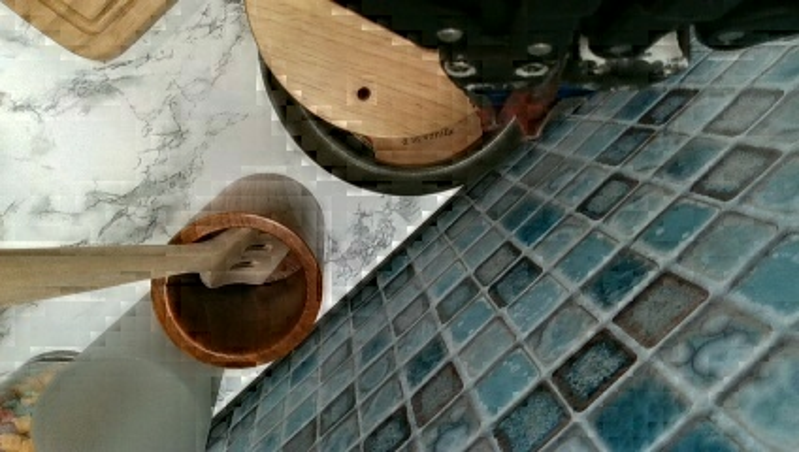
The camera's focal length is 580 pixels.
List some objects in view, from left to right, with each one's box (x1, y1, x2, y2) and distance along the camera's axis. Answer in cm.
wooden spatula: [0, 228, 288, 307], 37.0 cm
brown wooden cup: [151, 175, 324, 367], 35.9 cm
wooden cutting board: [247, 0, 482, 166], 28.0 cm

